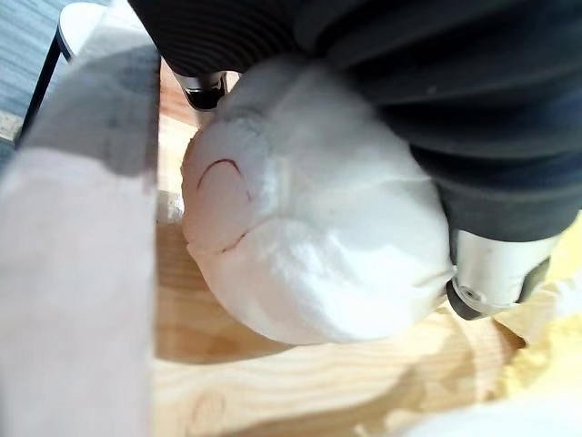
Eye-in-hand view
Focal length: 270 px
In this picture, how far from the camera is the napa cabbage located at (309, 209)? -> Looks like 0.068 meters.
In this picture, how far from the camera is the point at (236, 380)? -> Looks like 0.111 meters.
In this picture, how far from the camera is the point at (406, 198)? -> Looks like 0.067 meters.
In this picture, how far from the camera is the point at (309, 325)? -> Looks like 0.073 meters.
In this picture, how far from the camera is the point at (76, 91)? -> Looks like 0.096 meters.
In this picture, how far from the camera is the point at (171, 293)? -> Looks like 0.113 meters.
